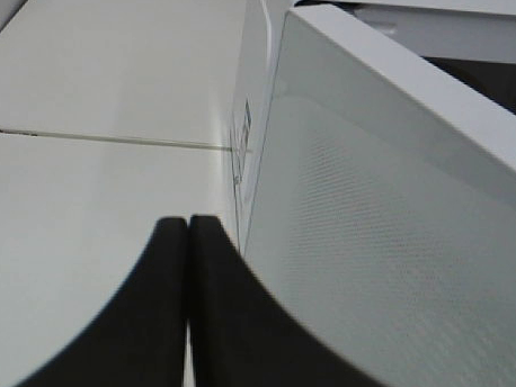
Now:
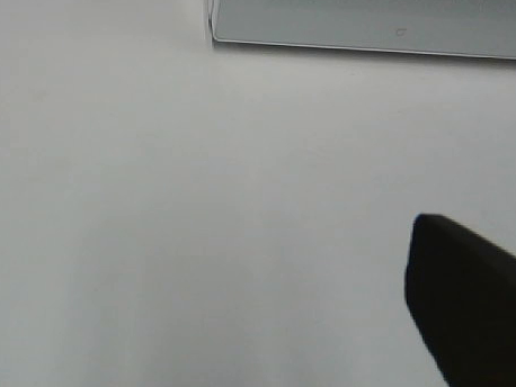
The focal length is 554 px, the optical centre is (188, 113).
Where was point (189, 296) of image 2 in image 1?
out of view
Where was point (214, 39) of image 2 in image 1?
hidden
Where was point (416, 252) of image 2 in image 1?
on the gripper
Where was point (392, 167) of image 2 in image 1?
out of view
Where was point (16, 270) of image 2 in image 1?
out of view
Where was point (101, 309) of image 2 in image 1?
out of view
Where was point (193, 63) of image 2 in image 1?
hidden
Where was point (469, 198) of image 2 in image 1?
out of view
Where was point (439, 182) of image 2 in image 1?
out of view
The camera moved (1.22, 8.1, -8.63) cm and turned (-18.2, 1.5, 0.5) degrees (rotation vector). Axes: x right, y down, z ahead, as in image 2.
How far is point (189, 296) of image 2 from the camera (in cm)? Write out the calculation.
In image 1: out of view, so can't triangulate
Depth ≈ 36.9 cm
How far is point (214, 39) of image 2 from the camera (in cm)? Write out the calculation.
In image 1: hidden, so can't triangulate
Depth ≈ 53.8 cm
